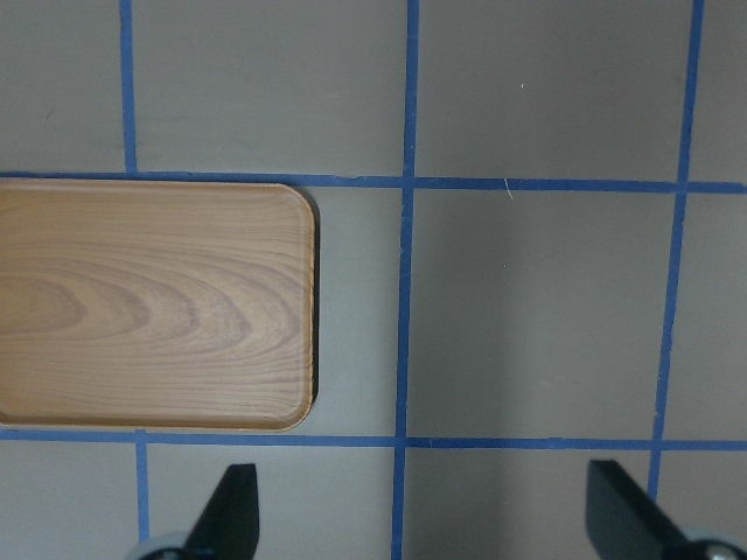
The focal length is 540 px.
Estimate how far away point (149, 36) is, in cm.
46.1
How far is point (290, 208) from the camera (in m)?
0.478
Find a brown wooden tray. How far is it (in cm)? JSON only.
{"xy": [156, 300], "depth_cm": 48.8}
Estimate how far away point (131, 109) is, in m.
0.469
